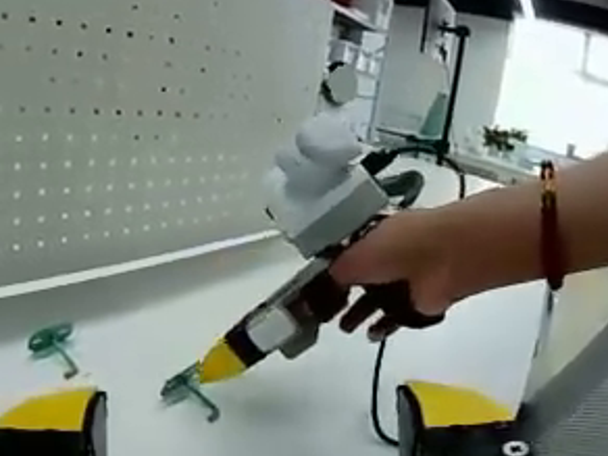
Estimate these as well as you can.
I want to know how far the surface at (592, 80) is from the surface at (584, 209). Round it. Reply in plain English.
I get 235 inches.

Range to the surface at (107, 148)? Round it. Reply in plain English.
15 inches.

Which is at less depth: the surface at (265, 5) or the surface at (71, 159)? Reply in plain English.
It looks like the surface at (71, 159) is nearer.

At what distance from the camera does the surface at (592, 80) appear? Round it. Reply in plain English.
It's 180 inches away.

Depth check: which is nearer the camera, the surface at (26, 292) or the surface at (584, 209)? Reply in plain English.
The nearer one is the surface at (584, 209).

